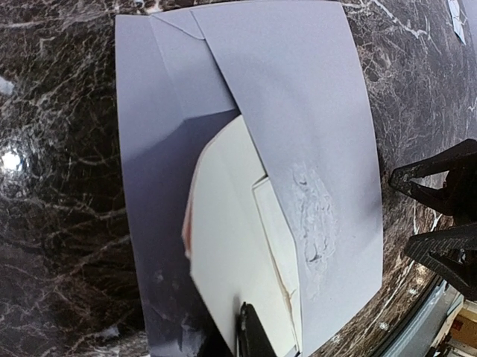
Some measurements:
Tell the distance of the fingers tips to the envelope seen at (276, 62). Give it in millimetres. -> I'd put it at 107 millimetres.
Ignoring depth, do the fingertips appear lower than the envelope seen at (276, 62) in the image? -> Yes.
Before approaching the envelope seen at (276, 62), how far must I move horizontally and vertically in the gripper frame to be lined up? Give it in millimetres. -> Move the gripper 16 millimetres right and 92 millimetres up.
